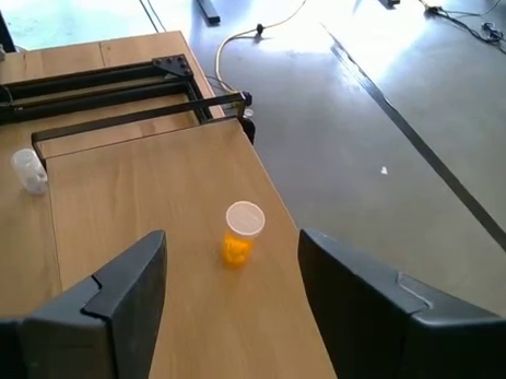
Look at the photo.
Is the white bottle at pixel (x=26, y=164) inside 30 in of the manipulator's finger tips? Yes
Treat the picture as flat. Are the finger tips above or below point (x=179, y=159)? Below
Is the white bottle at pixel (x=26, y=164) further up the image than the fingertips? Yes
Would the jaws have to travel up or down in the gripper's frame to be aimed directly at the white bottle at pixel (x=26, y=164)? Down
